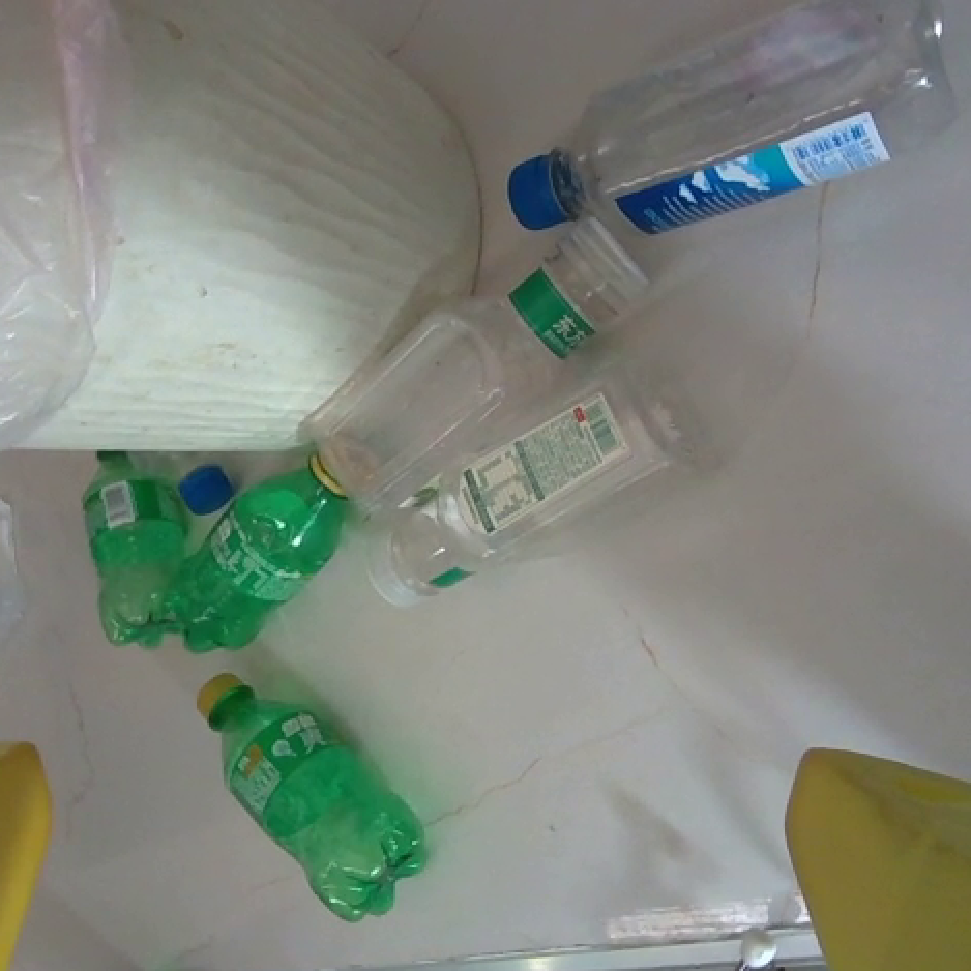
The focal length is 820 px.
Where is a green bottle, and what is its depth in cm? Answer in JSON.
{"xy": [299, 781], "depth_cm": 41.3}
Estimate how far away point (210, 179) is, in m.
0.272
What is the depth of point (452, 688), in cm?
41.9
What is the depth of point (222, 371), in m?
0.326
